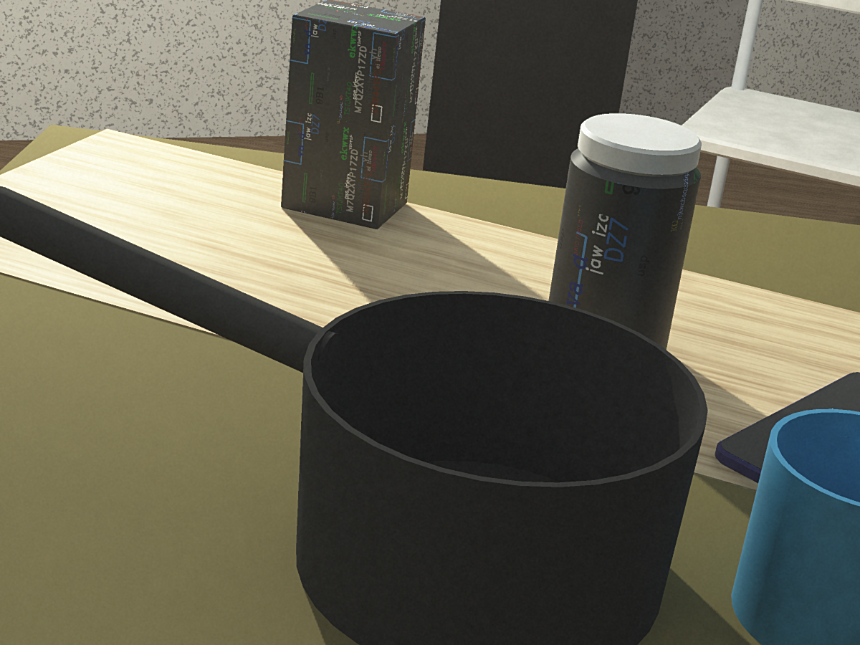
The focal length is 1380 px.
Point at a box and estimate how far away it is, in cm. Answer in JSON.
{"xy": [351, 112], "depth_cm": 93.6}
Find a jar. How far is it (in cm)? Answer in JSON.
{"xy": [627, 221], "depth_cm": 75.3}
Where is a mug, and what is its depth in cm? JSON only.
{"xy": [805, 534], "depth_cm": 55.9}
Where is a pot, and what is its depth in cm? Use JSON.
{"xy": [461, 413], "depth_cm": 68.0}
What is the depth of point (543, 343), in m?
0.661
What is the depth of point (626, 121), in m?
0.783
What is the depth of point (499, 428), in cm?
68.4
